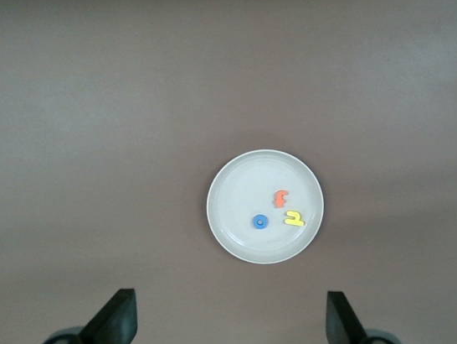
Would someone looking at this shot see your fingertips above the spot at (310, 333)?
Yes.
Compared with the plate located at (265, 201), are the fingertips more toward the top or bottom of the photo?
The fingertips are nearer the bottom of the photo than the plate located at (265, 201).
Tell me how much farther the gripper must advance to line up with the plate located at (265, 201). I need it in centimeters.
Looks like 40.4 centimeters.
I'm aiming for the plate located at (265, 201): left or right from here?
Should be right.
